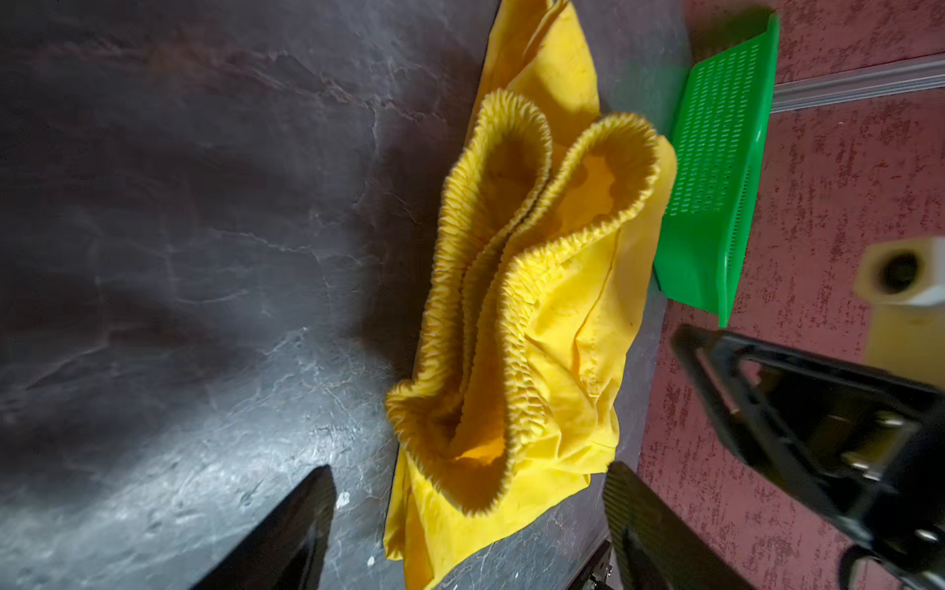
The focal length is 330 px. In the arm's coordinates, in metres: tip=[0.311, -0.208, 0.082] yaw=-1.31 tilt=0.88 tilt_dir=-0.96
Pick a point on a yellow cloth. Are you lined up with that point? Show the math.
Yellow cloth: pixel (503, 419)
Going straight down, the gripper lands at: (334, 396)
Offset right in the image ≈ 0.030 m
Offset up in the image ≈ 0.001 m
Image right, in the arm's axes = (cos(yaw), sin(yaw)) = (cos(-1.31), sin(-1.31)) = (0.258, -0.966)
Image up, in the arm's axes = (-sin(yaw), cos(yaw)) = (0.966, 0.258)
Move = offset right × image right + offset up × image up = 0.030 × (0.258, -0.966) + 0.001 × (0.966, 0.258) = (0.009, -0.029) m
Target = tip + move = (0.311, -0.208) + (0.009, -0.029) = (0.320, -0.237) m
Length of the move = √(0.009² + (-0.029)²) = 0.030 m
Lined up (within 0.02 m)? 0.030 ≥ 0.02, so no
